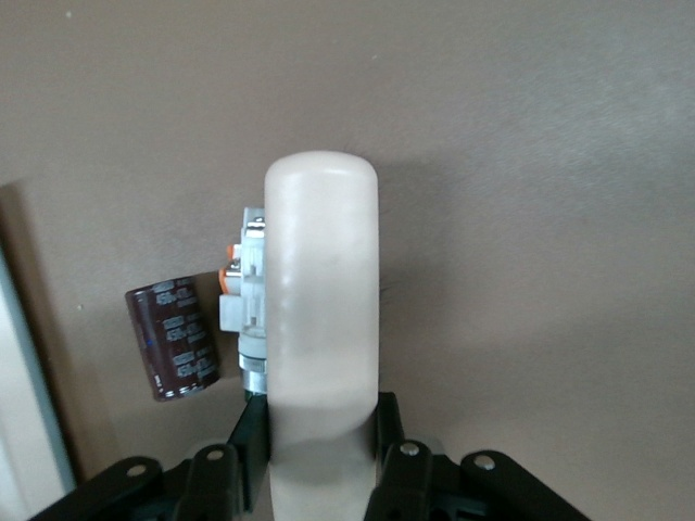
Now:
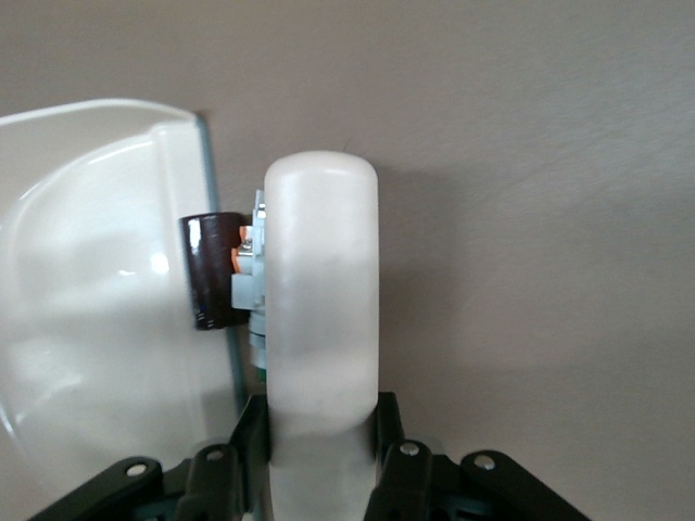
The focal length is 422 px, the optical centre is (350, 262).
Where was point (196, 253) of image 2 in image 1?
moved
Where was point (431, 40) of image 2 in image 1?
[248, 125]
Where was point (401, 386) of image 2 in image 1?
hidden
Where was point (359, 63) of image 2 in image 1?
[187, 150]
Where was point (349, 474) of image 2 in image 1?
moved
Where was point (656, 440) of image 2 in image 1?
hidden
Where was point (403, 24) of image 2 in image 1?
[221, 111]
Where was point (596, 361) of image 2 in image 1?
[430, 415]
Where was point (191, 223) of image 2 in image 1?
moved
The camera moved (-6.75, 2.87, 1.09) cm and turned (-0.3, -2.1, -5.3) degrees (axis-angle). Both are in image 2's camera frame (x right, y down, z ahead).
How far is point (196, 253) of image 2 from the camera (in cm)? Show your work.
Match in image 1: it moved, so can't triangulate
Estimated depth ≈ 18.7 cm
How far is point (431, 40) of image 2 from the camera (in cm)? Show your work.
Match in image 1: (248, 125)
Lens distortion: small
Without the rotation = (248, 125) rotated by (0.3, 2.1, 5.3) degrees = (277, 116)
Shift in x = 277 − 431 = -154 px
Pixels from centre = 277 − 350 = -73 px
Depth = (focal length × move right − pixels from centre × move ahead) / shift = (422 × (-6.75) − (-73) × 1.09) / (-154) = (-2848.5 − (-79.57)) / (-154) = -2768.93 / (-154) = 18.0 cm
